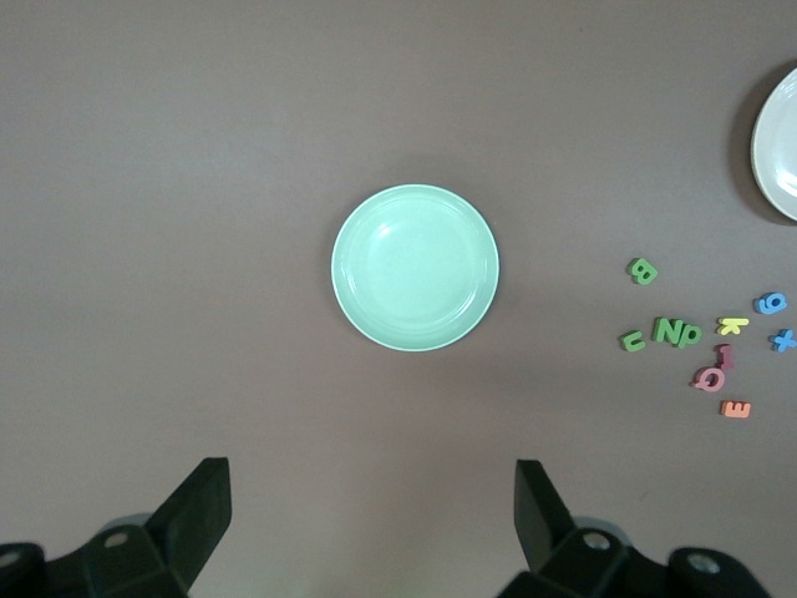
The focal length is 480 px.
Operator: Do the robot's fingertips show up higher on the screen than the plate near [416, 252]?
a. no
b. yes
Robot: a. no
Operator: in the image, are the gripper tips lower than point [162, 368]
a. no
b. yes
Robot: b. yes
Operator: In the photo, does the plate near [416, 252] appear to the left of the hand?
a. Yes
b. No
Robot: b. No
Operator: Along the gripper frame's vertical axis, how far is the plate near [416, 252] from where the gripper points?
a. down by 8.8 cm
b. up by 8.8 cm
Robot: b. up by 8.8 cm
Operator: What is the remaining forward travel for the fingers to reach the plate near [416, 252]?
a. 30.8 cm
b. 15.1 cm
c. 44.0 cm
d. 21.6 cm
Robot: c. 44.0 cm
